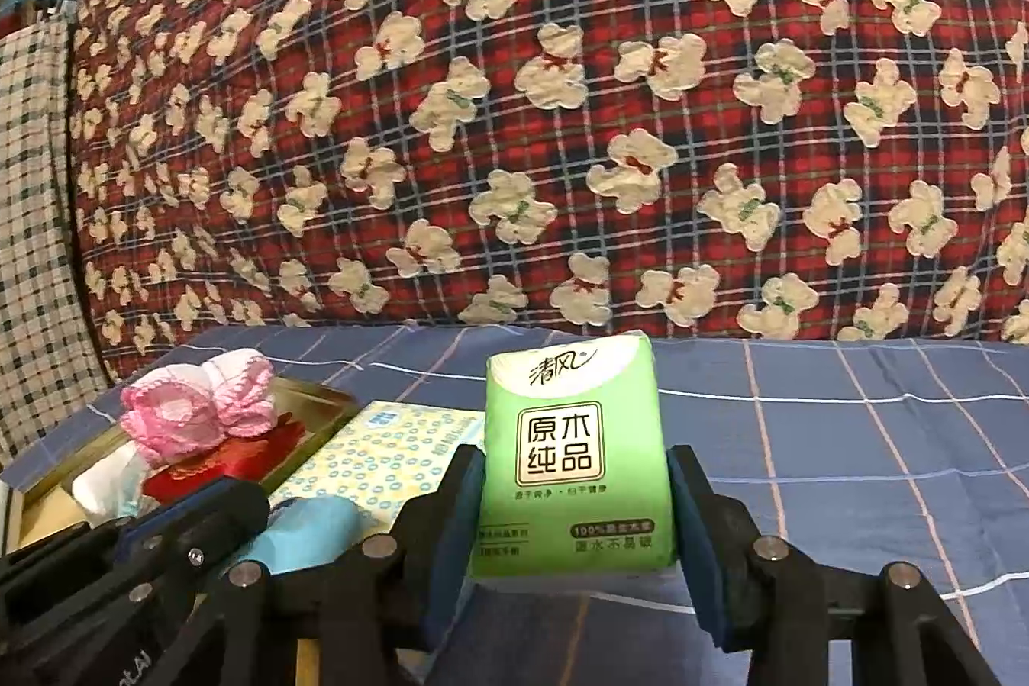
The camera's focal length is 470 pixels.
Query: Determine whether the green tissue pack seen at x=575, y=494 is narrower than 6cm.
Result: Yep
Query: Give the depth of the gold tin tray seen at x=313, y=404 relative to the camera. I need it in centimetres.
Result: Looks like 27.7cm.
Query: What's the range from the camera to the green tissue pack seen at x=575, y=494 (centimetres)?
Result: The camera is 10.3cm from the green tissue pack seen at x=575, y=494.
